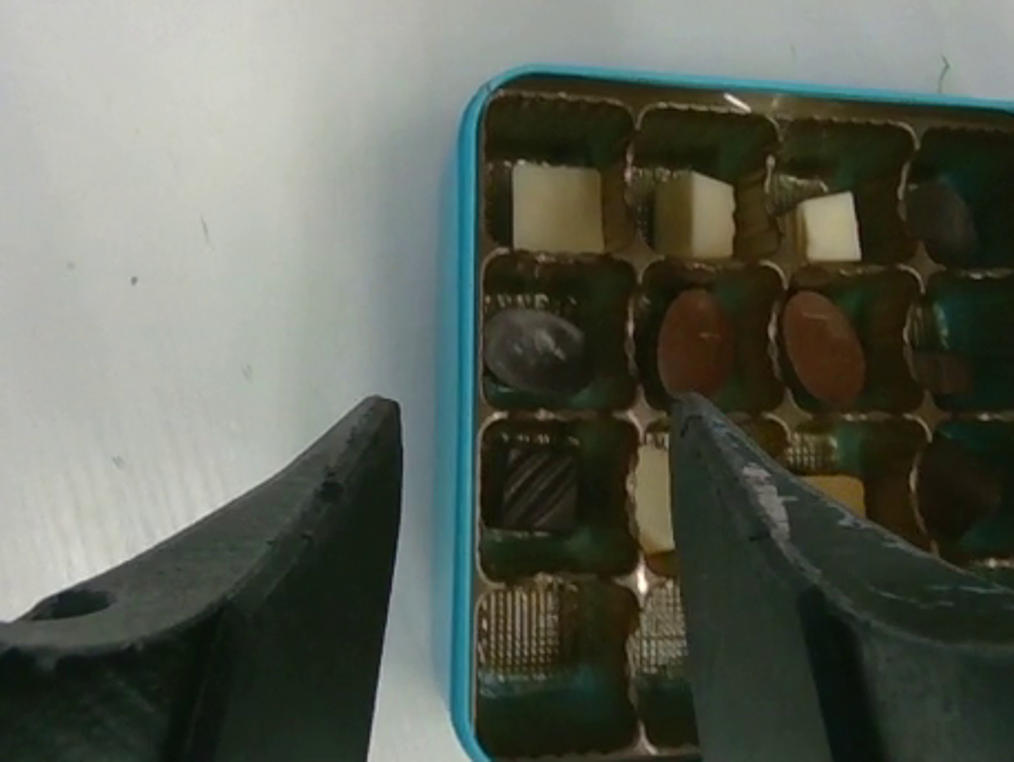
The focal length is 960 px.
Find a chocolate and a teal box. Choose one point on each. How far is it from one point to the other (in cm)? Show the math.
Chocolate: at (822, 342), depth ≈ 29.1 cm
Teal box: at (561, 636), depth ≈ 27.2 cm
Difference in the image plane ≈ 11.5 cm
Depth difference = 29.1 − 27.2 = 1.9 cm
Total distance = √(difference in the image plane² + depth difference²) = √(11.5² + 1.9²) = 11.7 cm
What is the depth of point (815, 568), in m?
0.082
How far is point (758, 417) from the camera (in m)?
0.285
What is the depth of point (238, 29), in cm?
29.4
